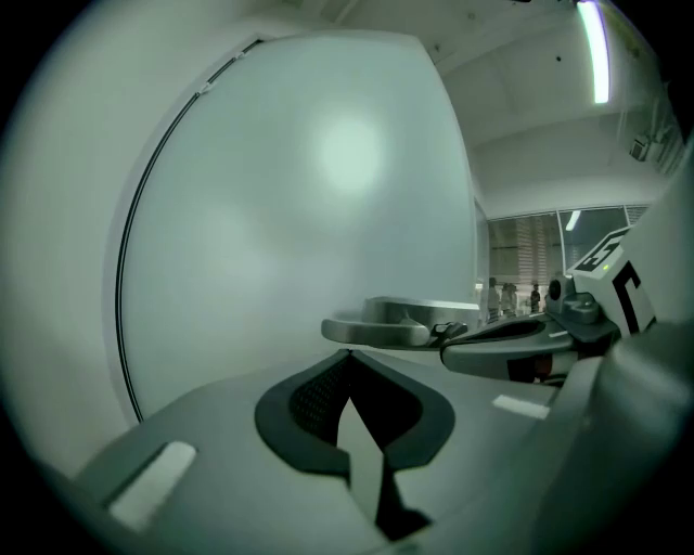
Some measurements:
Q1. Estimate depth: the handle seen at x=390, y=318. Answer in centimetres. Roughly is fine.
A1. approximately 20 cm

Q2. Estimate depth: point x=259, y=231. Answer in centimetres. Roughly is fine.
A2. approximately 50 cm

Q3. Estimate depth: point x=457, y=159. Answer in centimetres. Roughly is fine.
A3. approximately 137 cm

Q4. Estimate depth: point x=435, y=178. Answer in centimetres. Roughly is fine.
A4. approximately 110 cm

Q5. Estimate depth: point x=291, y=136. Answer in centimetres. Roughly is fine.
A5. approximately 53 cm

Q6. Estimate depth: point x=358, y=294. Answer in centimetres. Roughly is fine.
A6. approximately 72 cm

